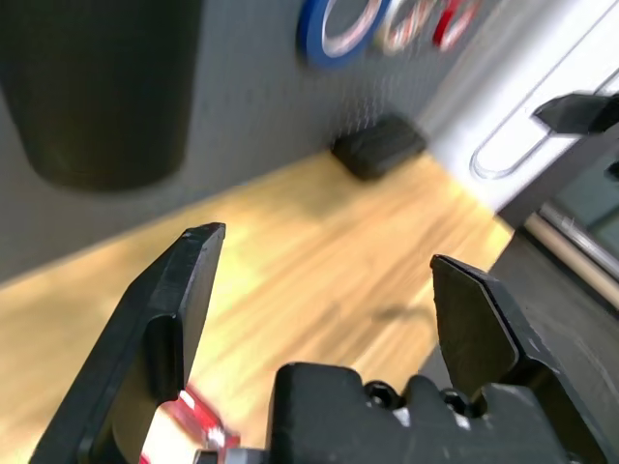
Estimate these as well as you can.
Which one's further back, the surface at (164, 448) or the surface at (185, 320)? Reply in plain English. As for the surface at (164, 448) and the surface at (185, 320), the farther away is the surface at (164, 448).
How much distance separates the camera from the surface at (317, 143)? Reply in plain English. Along the camera's viewing axis, the surface at (317, 143) is 52.4 centimetres out.
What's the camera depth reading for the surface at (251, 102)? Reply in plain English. From the viewpoint of this photo, the surface at (251, 102) is 35.6 centimetres away.
